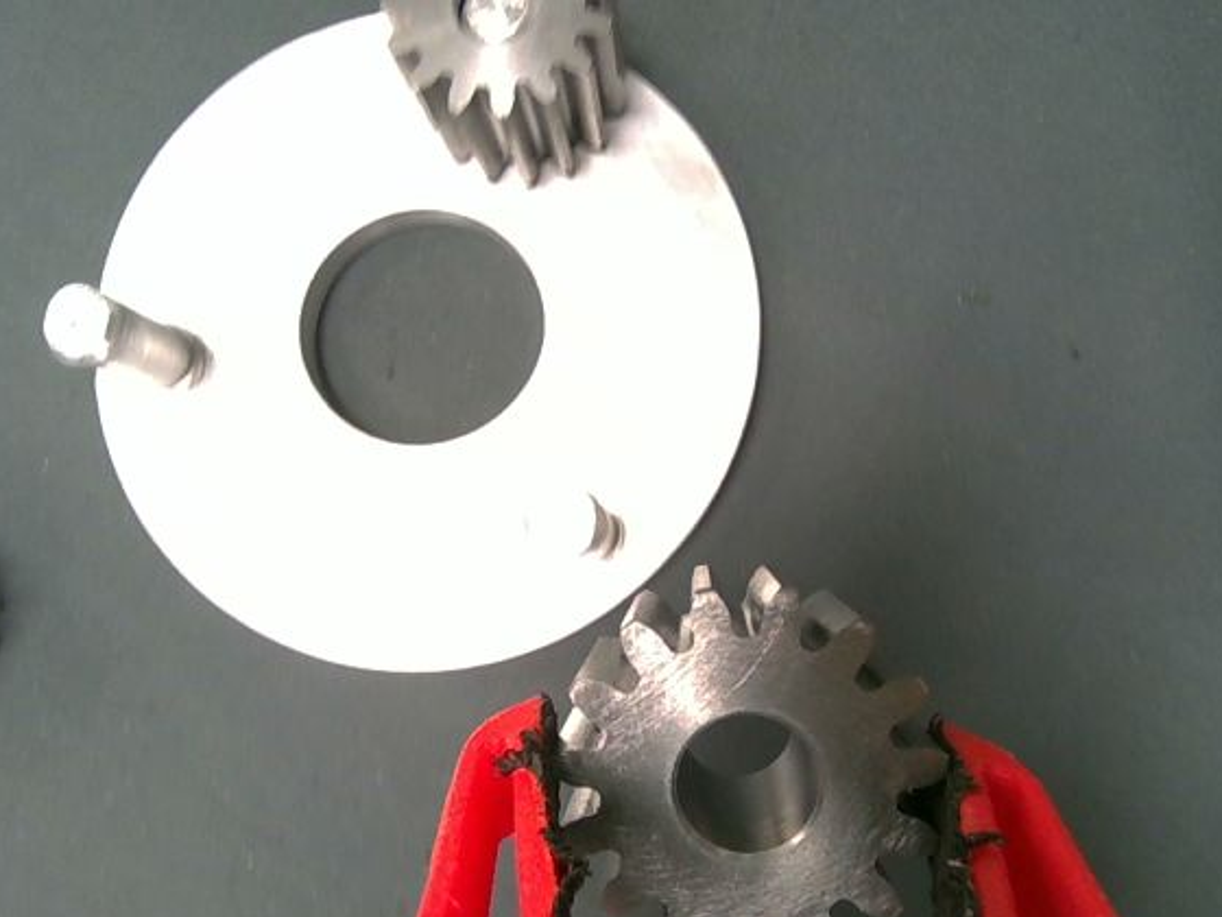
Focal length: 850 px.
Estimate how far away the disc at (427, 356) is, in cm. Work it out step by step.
Real size ≈ 13.3 cm
Edges: (101, 277), (744, 434)
Size in the image = √((744 − 101)² + (434 − 277)²) = 662 px
Depth = focal length × real size ÷ size in the image = 850 × 13.3 ÷ 662 = 17.1 cm
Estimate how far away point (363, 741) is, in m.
0.17
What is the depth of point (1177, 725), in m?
0.17
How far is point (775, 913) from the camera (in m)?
0.09
